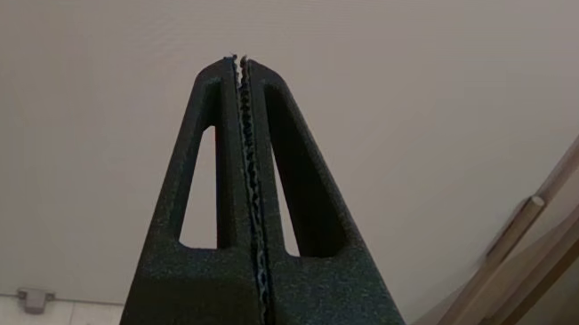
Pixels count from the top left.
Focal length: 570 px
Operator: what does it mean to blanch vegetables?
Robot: Boil briefly, then chill in ice water
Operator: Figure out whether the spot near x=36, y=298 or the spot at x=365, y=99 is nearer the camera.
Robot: spot at x=365, y=99
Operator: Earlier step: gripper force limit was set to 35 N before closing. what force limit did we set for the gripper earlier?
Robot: The gripper force limit was set to 35 N.
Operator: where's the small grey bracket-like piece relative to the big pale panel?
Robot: It's at the bottom edge of the pale panel, toward the left.
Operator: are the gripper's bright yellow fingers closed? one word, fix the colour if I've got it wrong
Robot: Black
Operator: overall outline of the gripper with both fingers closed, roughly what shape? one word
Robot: Triangle
